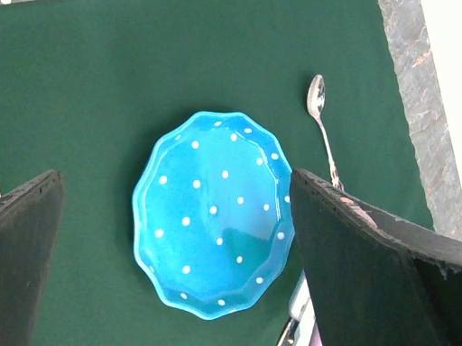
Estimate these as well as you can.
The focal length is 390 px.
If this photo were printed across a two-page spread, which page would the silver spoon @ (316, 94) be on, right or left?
Right
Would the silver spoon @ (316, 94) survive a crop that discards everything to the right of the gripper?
No
